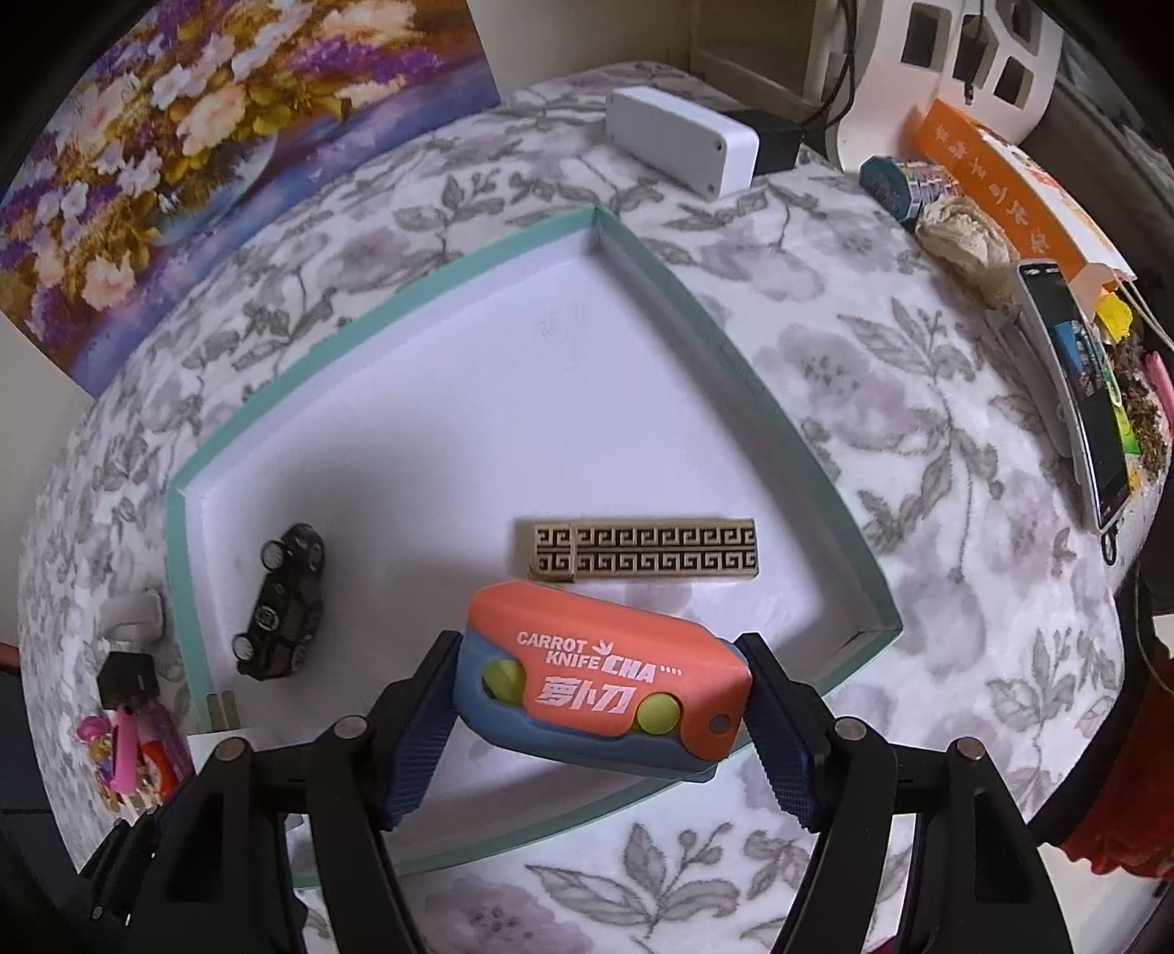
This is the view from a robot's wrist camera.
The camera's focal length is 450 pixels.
Q: wondering how long the gold lighter at pixel [646, 551] is
Tell me briefly.
A: around 8.1 centimeters
Q: Which is at less depth: the white box at pixel [682, 139] or the car at pixel [282, 601]? Tell me briefly.
A: Going with the car.
Q: What's the grasp width for the gold lighter at pixel [646, 551]? Tell me briefly.
A: roughly 2.1 centimeters
